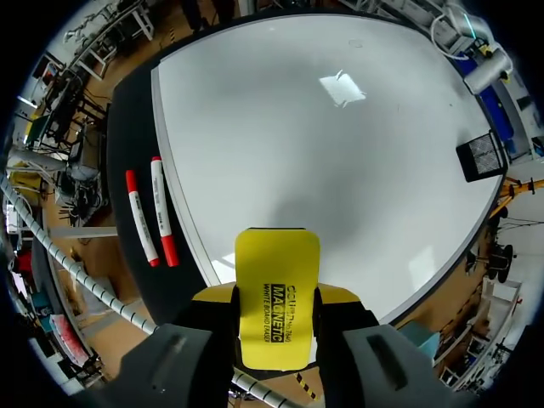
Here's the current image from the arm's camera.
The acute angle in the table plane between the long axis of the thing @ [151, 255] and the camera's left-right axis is 65°.
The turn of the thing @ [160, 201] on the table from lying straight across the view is 75°.
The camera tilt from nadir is 6°.
